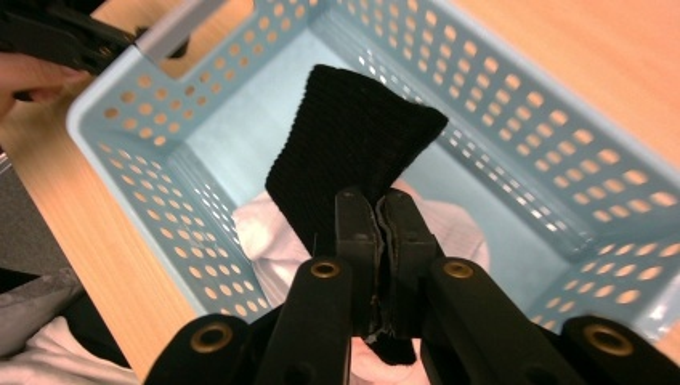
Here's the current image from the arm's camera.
Prompt: Estimate depth: pixel (133, 268). Report lengths in cm. Number only.
Response: 27.6

Prompt: I'm trying to figure out if pixel (74, 92) or the open basket at pixel (129, 172) is closer to the camera. Which?
Response: open basket at pixel (129, 172)

Prompt: camera to pixel (247, 137) distance pls
Report lengths in cm. Number only.
Response: 28.2

Prompt: Check whether the distance from the camera to pixel (342, 36) exceeds 70 cm.
Response: No

Prompt: Please report the distance between the lens and pixel (565, 178). Report lengths in cm. Number only.
Response: 21.1

Prompt: Estimate the camera's range to pixel (265, 151). Report lengths in cm. Number only.
Response: 27.8

Prompt: Give the 3D distance separating pixel (650, 315) and pixel (247, 137). Report lengths in cm. Number only.
Response: 26.4

Prompt: How far apart, point to point, are the open basket at pixel (129, 172) and pixel (342, 36), in cm? Number only.
Response: 19.0

